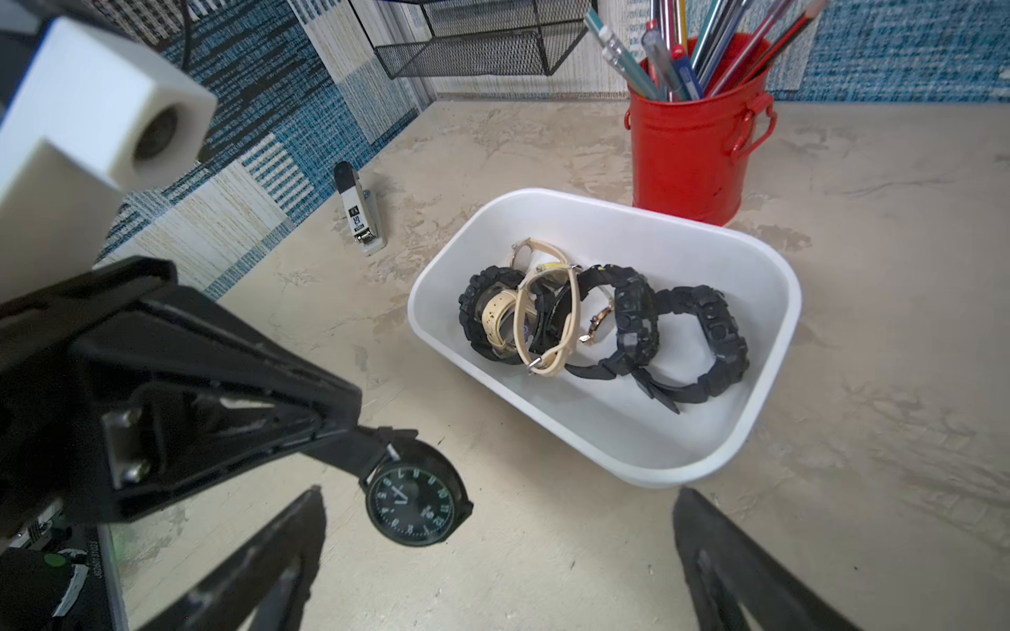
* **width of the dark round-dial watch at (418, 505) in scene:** 1.8 in
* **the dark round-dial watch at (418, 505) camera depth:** 6.6 in
